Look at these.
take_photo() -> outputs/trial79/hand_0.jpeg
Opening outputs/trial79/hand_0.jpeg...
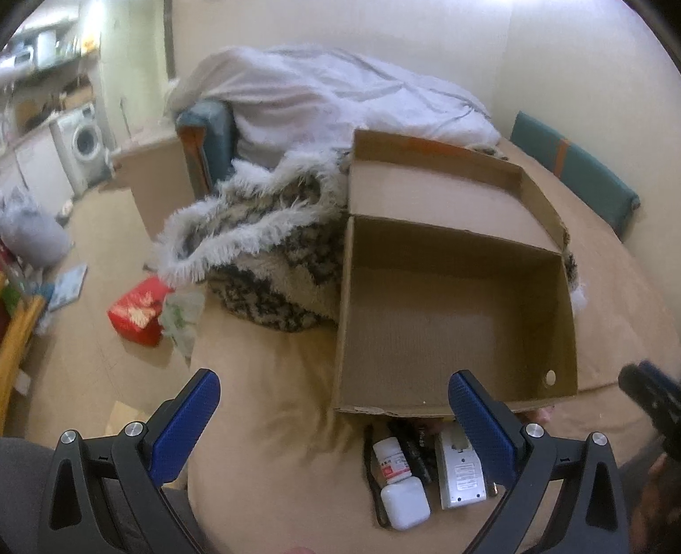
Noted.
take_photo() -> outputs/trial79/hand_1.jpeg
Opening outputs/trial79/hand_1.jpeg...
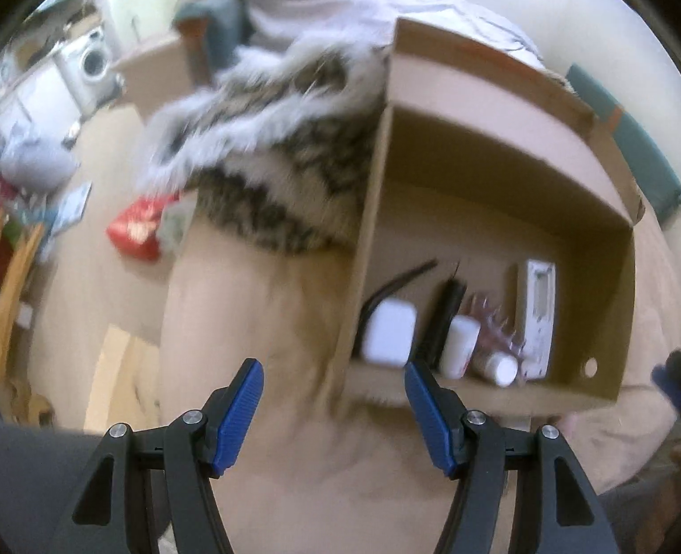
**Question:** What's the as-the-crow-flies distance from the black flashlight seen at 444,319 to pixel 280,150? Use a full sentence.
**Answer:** The vector from the black flashlight seen at 444,319 to pixel 280,150 has a length of 20.5 cm.

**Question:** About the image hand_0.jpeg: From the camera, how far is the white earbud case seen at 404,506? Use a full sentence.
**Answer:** The distance from the camera to the white earbud case seen at 404,506 is 18.7 cm.

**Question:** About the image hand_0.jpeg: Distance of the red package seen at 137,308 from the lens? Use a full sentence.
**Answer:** The red package seen at 137,308 is at a depth of 74.7 cm.

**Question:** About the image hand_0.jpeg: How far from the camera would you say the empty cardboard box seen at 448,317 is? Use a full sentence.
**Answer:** Along the camera's viewing axis, the empty cardboard box seen at 448,317 is 33.5 cm out.

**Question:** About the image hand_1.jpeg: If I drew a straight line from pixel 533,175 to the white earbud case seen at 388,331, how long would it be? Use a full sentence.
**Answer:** A straight line from pixel 533,175 to the white earbud case seen at 388,331 would be 18.0 cm long.

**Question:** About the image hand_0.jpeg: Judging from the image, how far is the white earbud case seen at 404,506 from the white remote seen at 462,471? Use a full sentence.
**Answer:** The estimated distance from the white remote seen at 462,471 to the white earbud case seen at 404,506 is 6.9 cm.

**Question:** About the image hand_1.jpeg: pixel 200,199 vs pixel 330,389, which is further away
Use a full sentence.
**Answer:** Comparing pixel 200,199 with pixel 330,389, the object at greater depth is pixel 200,199.

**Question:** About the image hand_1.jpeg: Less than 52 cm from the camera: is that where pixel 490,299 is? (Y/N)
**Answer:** Y

